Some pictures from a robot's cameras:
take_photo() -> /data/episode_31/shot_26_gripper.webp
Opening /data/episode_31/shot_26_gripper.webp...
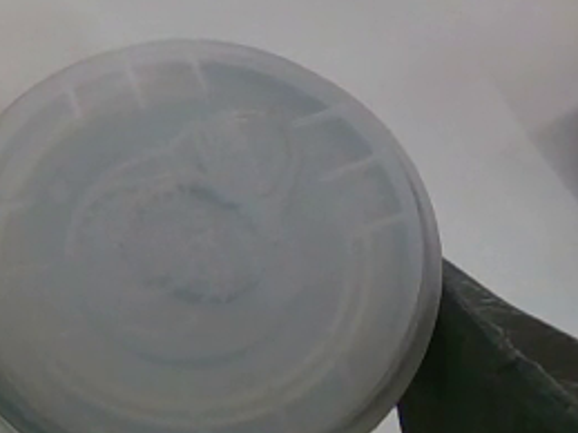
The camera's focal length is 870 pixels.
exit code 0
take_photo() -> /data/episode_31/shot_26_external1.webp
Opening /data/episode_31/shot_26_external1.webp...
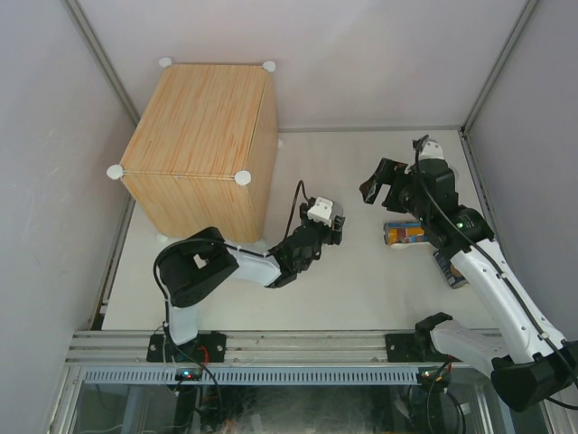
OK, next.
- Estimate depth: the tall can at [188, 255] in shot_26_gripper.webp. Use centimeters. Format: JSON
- {"estimate_cm": 10.8}
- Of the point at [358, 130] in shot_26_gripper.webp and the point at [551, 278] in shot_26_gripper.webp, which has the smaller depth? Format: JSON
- {"estimate": "point at [358, 130] in shot_26_gripper.webp"}
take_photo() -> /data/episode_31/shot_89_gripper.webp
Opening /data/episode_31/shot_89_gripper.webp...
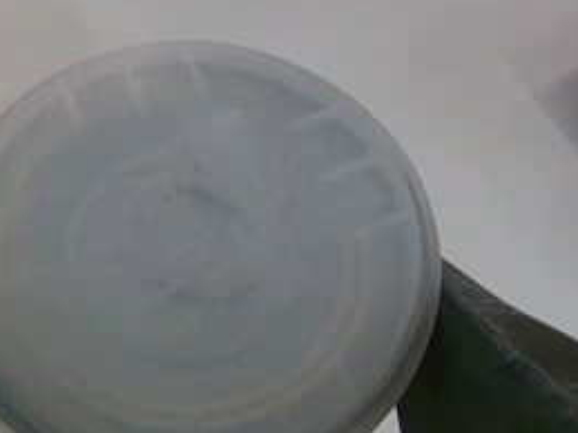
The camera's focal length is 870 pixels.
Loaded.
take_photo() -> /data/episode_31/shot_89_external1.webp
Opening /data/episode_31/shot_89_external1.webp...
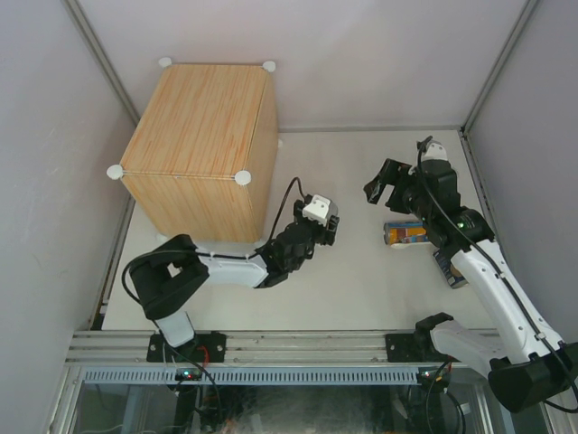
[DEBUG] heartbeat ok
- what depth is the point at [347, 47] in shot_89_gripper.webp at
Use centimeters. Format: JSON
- {"estimate_cm": 35.0}
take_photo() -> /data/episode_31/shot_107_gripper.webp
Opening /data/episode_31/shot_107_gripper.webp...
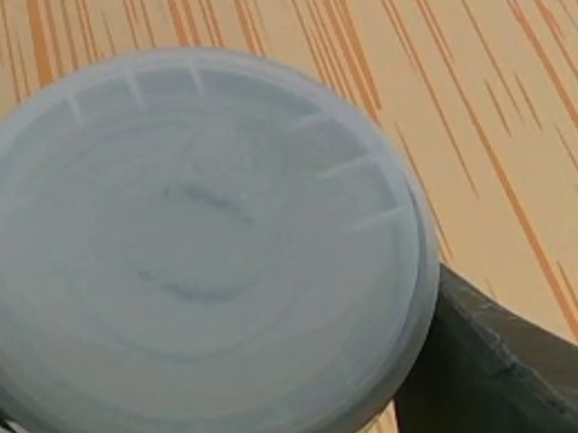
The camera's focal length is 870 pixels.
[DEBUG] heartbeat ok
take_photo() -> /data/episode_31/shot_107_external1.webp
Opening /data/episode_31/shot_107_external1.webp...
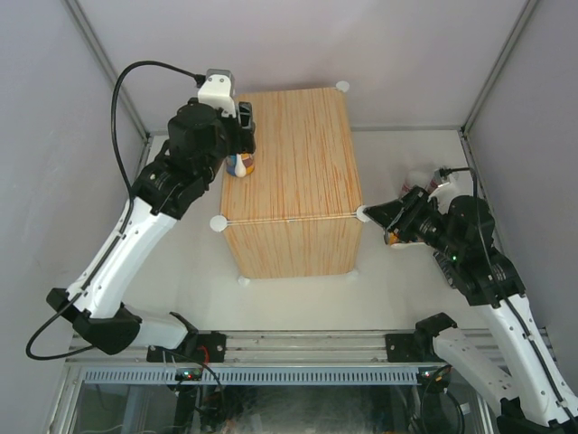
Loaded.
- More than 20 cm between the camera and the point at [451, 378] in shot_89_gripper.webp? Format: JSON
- {"estimate": false}
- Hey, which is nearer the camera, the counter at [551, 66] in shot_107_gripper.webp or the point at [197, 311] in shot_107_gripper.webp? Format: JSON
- {"estimate": "point at [197, 311] in shot_107_gripper.webp"}
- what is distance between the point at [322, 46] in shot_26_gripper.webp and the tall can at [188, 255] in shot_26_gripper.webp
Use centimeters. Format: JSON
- {"estimate_cm": 22.5}
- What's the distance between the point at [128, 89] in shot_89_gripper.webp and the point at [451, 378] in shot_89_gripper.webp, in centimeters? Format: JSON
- {"estimate_cm": 5.8}
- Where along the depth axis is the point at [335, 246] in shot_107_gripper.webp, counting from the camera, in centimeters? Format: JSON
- {"estimate_cm": 11.4}
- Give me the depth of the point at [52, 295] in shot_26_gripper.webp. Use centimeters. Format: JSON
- {"estimate_cm": 10.4}
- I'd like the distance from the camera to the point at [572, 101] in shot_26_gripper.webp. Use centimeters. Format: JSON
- {"estimate_cm": 32.5}
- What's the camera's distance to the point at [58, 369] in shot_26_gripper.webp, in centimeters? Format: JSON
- {"estimate_cm": 10.0}
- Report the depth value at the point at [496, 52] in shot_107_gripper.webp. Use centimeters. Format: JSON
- {"estimate_cm": 30.7}
